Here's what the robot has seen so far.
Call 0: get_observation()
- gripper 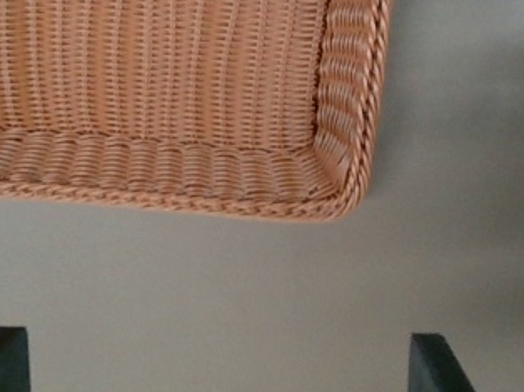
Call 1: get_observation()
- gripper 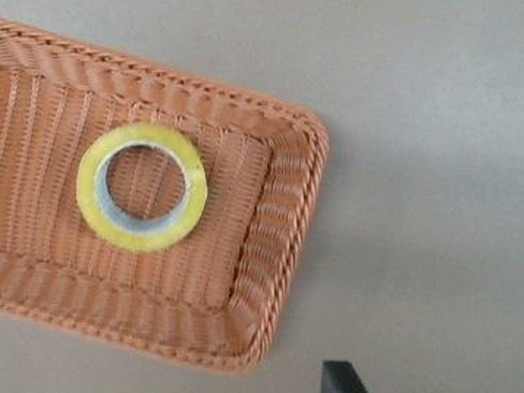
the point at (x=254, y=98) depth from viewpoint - 475 mm
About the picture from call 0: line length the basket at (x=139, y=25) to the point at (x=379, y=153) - 219 mm
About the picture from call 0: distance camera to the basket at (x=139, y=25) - 489 mm
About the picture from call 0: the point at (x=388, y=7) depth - 429 mm
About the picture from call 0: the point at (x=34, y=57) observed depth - 496 mm
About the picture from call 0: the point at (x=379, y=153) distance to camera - 533 mm
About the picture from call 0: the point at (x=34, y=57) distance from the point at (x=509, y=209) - 410 mm
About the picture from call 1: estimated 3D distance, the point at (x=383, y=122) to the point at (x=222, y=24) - 180 mm
